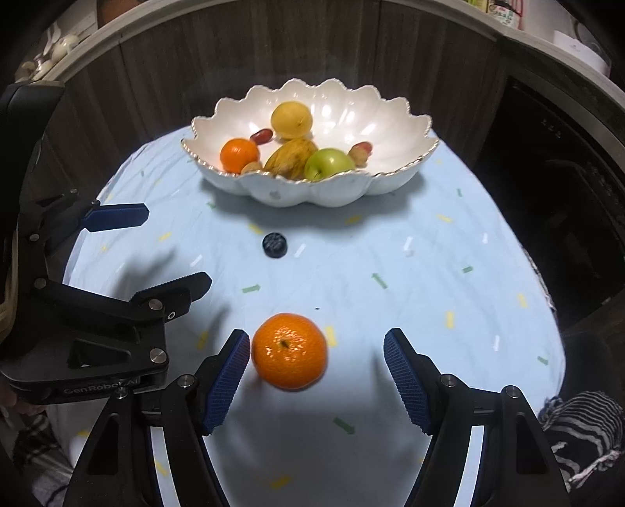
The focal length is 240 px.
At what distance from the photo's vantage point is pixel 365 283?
0.614 ft

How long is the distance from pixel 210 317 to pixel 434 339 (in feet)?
0.559

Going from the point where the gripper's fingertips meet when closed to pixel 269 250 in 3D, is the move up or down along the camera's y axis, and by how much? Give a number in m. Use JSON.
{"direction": "up", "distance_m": 0.051}

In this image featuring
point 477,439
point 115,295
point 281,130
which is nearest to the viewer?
point 477,439

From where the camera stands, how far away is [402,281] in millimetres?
187

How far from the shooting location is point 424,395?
69 millimetres

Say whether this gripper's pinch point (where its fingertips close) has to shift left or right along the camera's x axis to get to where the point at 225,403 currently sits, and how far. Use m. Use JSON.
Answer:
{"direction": "left", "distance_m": 0.037}

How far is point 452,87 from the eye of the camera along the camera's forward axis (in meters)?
0.439

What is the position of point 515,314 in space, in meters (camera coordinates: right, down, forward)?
(0.184, 0.043, 0.163)

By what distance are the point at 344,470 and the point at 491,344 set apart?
0.147 meters

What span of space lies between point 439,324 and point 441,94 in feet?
2.137

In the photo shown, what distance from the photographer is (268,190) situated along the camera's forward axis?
17.2 cm

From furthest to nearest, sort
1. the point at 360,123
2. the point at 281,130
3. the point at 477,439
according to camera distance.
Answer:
the point at 360,123 > the point at 281,130 > the point at 477,439

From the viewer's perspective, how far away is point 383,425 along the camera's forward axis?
0.129 m

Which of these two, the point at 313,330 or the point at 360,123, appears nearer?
the point at 313,330

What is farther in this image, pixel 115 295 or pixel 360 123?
pixel 360 123

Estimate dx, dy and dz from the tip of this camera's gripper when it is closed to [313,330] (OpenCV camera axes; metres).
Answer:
(-0.003, 0.000, 0.009)

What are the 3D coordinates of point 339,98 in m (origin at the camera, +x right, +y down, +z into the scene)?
(0.035, -0.262, 0.303)

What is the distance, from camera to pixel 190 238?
0.694 feet

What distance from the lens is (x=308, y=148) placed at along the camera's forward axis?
0.709 ft

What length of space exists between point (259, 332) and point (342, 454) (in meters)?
0.097

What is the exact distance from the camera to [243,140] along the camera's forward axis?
23.3cm

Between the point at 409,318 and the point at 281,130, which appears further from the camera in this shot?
the point at 281,130

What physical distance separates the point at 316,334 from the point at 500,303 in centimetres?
16.9

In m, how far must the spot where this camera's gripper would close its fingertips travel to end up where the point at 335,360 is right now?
0.038

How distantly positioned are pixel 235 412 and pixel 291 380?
0.169 ft

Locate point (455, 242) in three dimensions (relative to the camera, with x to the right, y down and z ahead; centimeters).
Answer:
(13.5, -2.5, 20.7)
